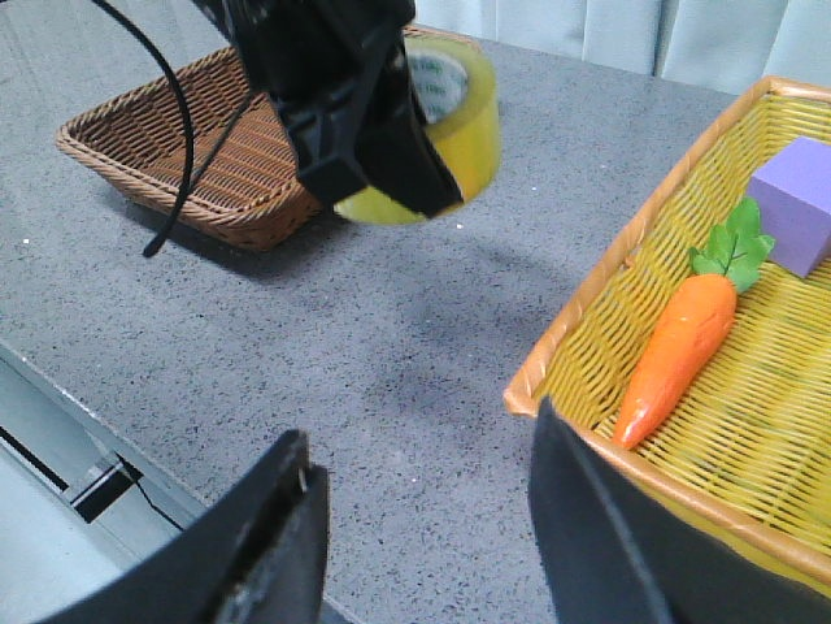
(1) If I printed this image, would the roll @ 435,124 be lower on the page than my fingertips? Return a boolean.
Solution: false
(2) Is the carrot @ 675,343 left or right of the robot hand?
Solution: right
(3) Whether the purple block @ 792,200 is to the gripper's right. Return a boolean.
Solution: true
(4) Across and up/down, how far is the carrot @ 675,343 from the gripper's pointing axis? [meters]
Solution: 0.149 meters right, 0.086 meters down
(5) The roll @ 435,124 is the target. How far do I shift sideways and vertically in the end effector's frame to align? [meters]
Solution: 0.007 meters right, 0.039 meters up
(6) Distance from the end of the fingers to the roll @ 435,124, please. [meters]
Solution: around 0.237 meters
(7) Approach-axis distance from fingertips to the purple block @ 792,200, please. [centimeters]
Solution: around 31.5 centimeters
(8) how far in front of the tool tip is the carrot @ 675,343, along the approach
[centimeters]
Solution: around 24.4 centimeters
